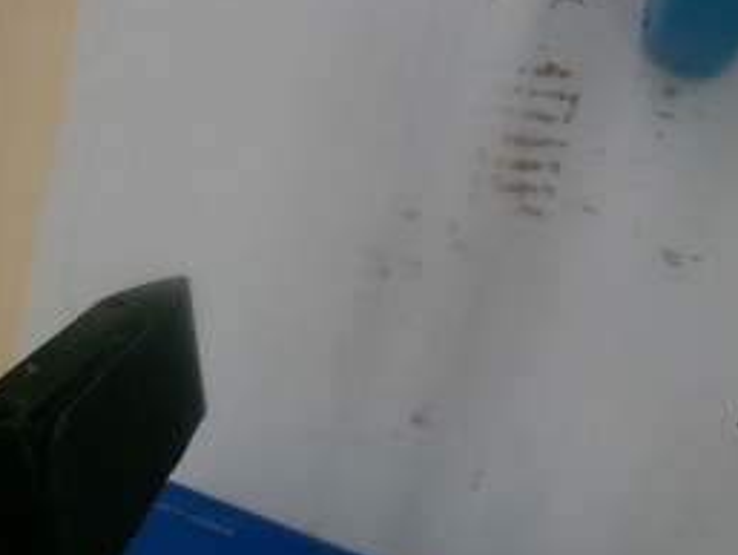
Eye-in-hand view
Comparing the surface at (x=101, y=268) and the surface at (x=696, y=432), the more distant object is the surface at (x=101, y=268).
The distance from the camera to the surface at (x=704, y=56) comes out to 9.7 inches.
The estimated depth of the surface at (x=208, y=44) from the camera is 13.3 inches.
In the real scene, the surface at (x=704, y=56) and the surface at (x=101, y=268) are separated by 12.7 inches, point to point.
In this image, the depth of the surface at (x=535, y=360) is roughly 11.6 inches.
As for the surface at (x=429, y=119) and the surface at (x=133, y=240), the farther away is the surface at (x=133, y=240).
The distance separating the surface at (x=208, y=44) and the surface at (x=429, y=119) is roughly 5.0 inches.
